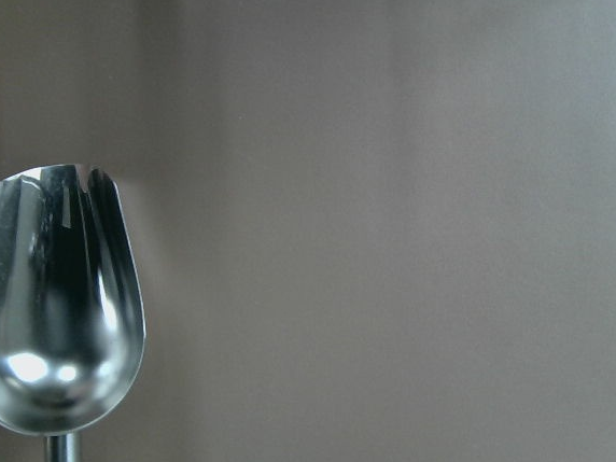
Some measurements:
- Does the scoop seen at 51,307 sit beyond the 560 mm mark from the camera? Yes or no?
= no
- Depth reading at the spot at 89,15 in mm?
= 291
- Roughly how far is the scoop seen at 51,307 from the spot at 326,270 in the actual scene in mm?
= 163
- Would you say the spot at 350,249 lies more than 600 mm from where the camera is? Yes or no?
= no
